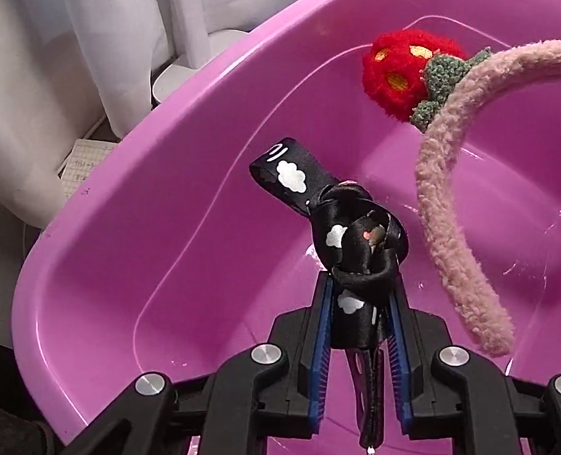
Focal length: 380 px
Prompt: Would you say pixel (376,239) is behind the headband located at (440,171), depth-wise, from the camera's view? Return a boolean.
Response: False

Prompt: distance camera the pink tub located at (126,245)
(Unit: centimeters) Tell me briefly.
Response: 14.5 cm, roughly.

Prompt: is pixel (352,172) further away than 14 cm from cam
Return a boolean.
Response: True

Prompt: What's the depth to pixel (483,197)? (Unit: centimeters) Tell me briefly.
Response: It's roughly 31.1 cm from the lens.

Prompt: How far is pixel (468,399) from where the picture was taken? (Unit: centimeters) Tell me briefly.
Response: 6.1 cm or so.

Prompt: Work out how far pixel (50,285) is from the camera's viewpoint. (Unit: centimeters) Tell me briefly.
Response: 11.4 cm from the camera.

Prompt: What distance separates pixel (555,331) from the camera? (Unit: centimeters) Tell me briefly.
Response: I'd estimate 22.5 cm.

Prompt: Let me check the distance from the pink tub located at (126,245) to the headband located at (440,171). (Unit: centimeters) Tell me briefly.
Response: Just about 13.9 cm.

